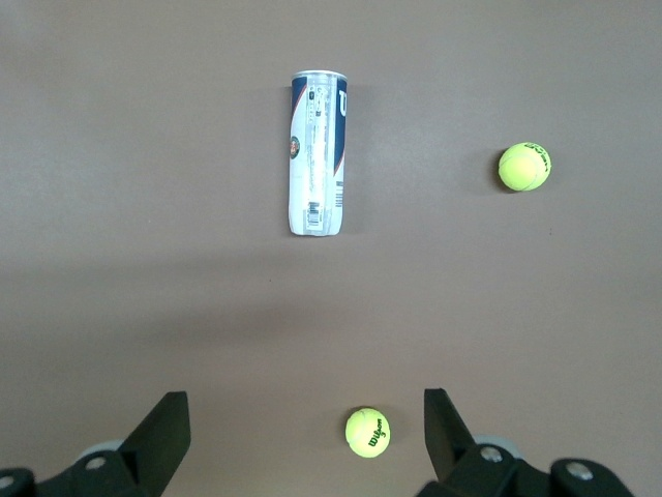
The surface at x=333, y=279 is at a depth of 24.1 inches.
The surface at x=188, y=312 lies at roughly 24.2 inches from the camera.
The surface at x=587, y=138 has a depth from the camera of 23.2 inches.
